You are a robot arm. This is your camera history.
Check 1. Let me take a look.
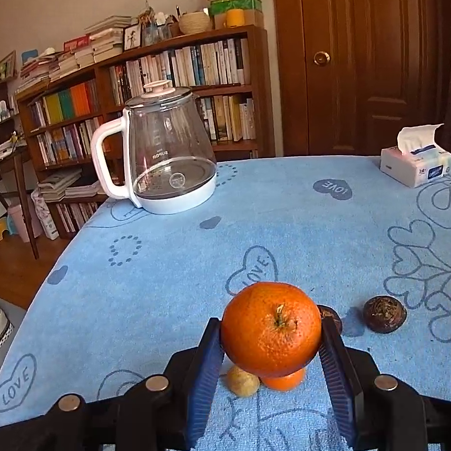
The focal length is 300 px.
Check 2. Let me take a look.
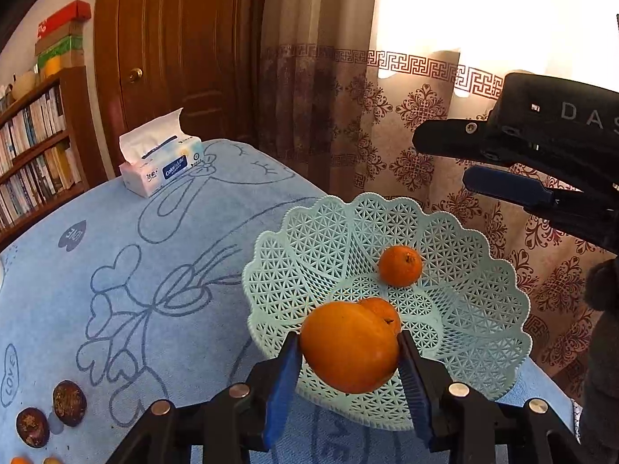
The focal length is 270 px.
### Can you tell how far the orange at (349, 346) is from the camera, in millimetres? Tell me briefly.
Looks like 96 millimeters.

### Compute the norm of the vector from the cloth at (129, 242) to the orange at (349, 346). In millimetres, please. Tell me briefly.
It's about 311 millimeters.

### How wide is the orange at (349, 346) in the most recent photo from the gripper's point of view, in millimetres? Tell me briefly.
roughly 41 millimeters

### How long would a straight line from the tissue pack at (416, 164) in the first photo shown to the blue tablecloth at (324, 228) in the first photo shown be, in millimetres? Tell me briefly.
Roughly 222 millimeters in a straight line.

